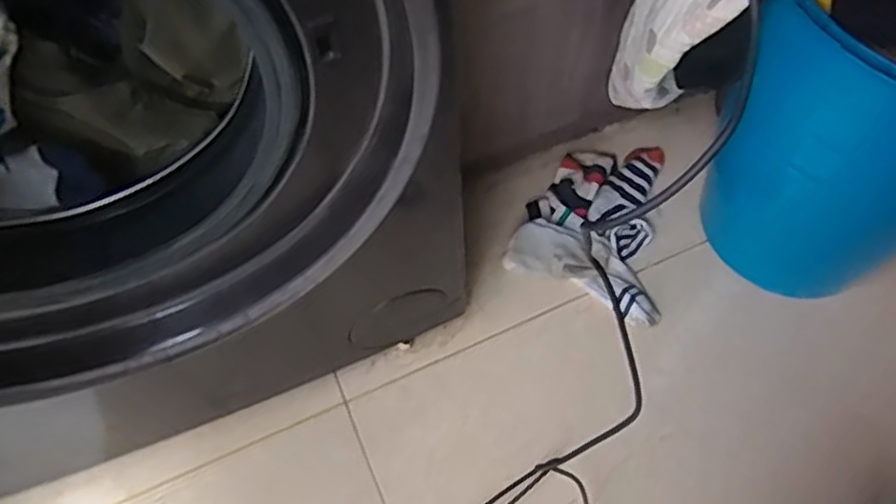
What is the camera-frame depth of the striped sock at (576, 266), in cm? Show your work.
Edges: (507, 247), (660, 314)
True size across the line of sight ≈ 21.1 cm
Apparent size = √((660 − 507)² + (314 − 247)²) = 167 px
Focal length ≈ 690 px
Depth = focal length × true size ÷ apparent size = 690 × 21.1 ÷ 167 = 87.2 cm
